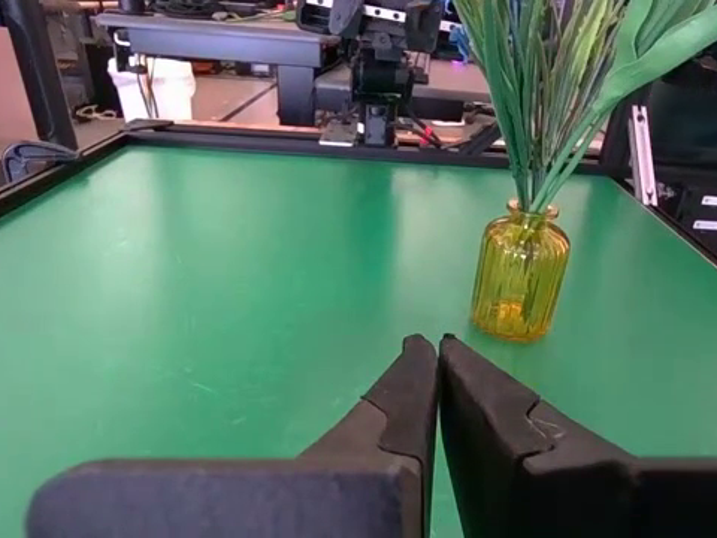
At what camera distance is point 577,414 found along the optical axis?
0.944 ft

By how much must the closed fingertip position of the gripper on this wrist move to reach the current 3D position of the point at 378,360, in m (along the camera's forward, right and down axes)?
(0.219, -0.004, 0.042)

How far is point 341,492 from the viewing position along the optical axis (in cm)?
3.5

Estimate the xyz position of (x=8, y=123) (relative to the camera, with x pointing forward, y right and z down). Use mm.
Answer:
(3429, -2357, -982)

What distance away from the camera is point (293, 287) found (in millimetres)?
406

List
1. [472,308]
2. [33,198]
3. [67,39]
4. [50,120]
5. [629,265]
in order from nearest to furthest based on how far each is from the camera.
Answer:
1. [472,308]
2. [629,265]
3. [33,198]
4. [50,120]
5. [67,39]

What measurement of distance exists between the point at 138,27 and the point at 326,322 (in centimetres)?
88.5

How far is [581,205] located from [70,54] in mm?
4937

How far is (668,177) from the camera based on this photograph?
2.357 ft

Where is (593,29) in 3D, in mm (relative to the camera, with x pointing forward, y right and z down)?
(268, 135, -138)

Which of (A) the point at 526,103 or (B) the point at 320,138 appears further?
(B) the point at 320,138

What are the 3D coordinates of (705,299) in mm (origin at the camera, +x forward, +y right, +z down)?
(412, 314, 28)

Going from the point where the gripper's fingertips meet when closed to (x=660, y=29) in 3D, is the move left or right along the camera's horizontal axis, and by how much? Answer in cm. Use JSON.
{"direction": "right", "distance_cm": 12.3}

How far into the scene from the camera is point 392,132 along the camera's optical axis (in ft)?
2.35

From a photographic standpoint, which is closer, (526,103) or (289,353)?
(526,103)

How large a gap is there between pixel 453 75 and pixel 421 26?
655mm

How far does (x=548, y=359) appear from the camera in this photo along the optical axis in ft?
1.09

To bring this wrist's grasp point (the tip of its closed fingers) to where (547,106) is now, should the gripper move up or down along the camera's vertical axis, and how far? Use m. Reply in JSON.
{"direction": "up", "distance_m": 0.114}

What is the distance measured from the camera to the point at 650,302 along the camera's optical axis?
0.41m

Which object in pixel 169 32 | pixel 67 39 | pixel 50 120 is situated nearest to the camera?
pixel 169 32

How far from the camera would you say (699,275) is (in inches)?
17.73

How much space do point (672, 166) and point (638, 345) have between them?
20.76 inches

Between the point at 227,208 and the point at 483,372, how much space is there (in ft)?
1.63

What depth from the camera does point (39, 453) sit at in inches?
10.18

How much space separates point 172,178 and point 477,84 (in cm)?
68.9

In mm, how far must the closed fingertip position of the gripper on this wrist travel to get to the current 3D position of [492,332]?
259

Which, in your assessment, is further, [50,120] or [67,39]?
[67,39]
